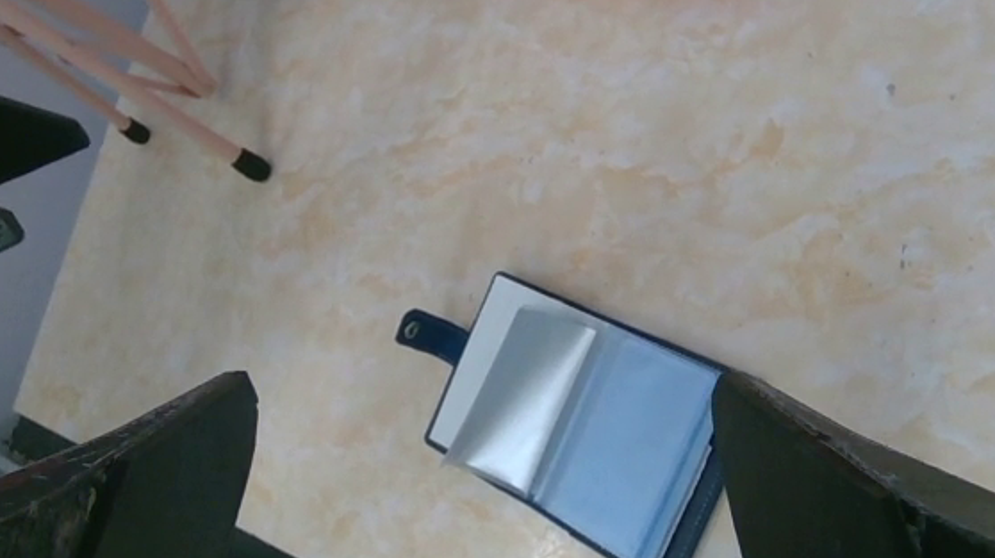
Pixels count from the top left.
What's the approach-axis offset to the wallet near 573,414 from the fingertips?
11.5 cm
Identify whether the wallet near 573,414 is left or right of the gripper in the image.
Right
